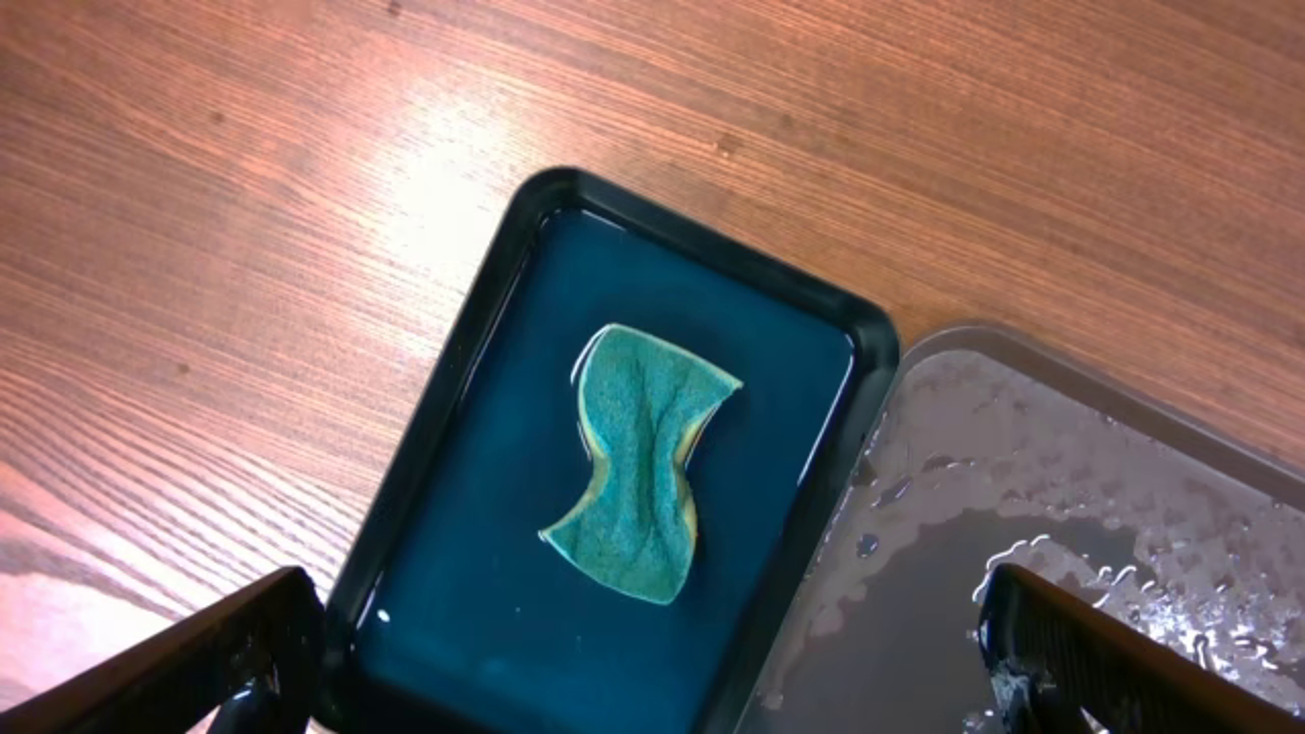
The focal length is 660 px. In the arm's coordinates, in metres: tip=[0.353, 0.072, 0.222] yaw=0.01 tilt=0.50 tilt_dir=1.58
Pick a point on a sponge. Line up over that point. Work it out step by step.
Sponge: pixel (641, 465)
Going straight down, the gripper lands at: (648, 462)
Gap right in the picture ≈ -0.003 m
Gap up in the picture ≈ -0.002 m
Picture right, in the arm's axes = (cos(yaw), sin(yaw)) = (cos(0.01), sin(0.01)) = (1.000, 0.010)
Picture up, in the arm's axes = (-sin(yaw), cos(yaw)) = (-0.010, 1.000)
Move = gap right × picture right + gap up × picture up = -0.003 × (1.000, 0.010) + (-0.002) × (-0.010, 1.000) = (-0.003, -0.002) m
Goal = tip + move = (0.353, 0.072) + (-0.003, -0.002) = (0.350, 0.070) m
Length of the move = √((-0.003)² + (-0.002)²) = 0.004 m
Lined up already (within 0.02 m)? 0.004 < 0.02, so yes
